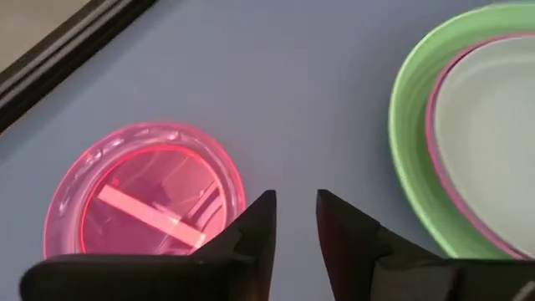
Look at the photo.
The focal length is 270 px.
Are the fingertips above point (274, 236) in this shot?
yes
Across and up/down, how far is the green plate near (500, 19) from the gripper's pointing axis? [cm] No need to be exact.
19 cm right; 8 cm up
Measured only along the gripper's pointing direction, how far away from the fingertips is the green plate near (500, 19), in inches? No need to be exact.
6 in
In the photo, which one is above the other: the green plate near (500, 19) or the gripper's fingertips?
the green plate near (500, 19)
